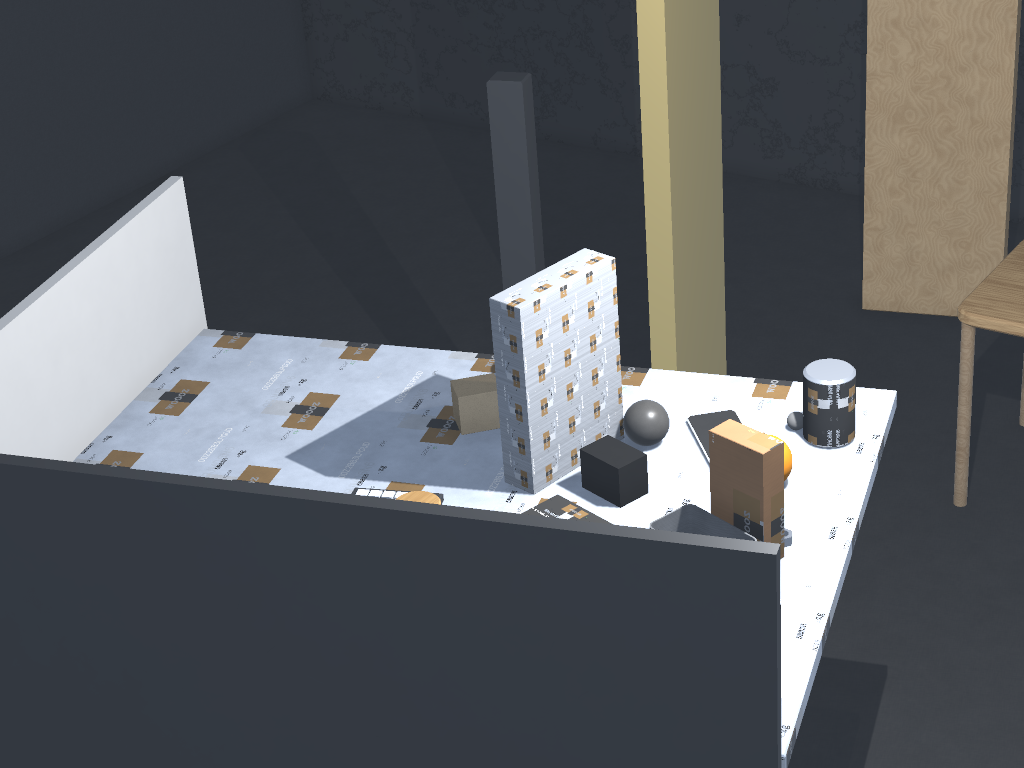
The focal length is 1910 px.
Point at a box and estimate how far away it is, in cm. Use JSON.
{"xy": [475, 403], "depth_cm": 281.0}
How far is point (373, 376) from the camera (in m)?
3.013
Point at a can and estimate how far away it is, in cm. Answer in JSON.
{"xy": [829, 403], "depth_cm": 268.2}
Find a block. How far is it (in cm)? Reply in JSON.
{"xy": [614, 471], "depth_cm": 260.2}
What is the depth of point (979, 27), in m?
4.447
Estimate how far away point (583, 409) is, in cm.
269.5
